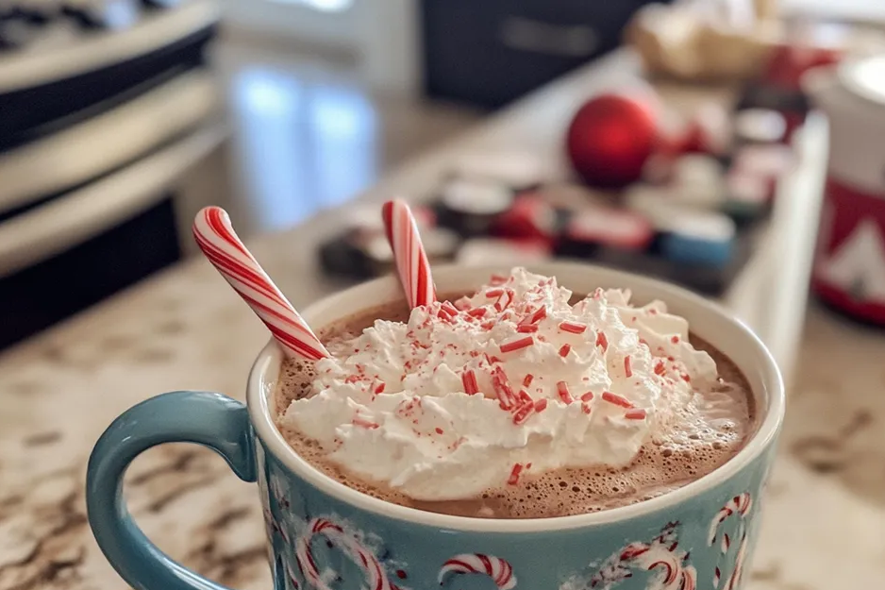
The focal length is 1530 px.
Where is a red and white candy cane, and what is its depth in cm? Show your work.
Pixel: (254, 284)
Opposite edges: (197, 213), (315, 359)
Span in the image = sqrt((315 - 197)^2 + (359 - 213)^2) = 188 px
True span ≈ 4.1 cm
Depth = focal length * true span / span in the image = 1530 * 4.1 / 188 = 33.4 cm
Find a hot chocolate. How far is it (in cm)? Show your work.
Pixel: (517, 402)
Opposite edges: (275, 405), (751, 402)
Span in the image = sqrt((751 - 275)^2 + (405 - 402)^2) = 476 px
True span ≈ 10.0 cm
Depth = focal length * true span / span in the image = 1530 * 10.0 / 476 = 32.1 cm
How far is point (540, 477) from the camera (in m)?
0.312
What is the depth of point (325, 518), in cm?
29.8
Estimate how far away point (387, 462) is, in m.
0.310
